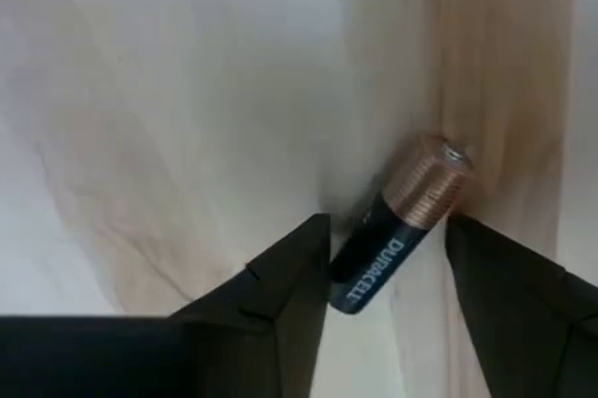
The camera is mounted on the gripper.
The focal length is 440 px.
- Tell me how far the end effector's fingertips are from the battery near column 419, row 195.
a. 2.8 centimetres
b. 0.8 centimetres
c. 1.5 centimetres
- a.
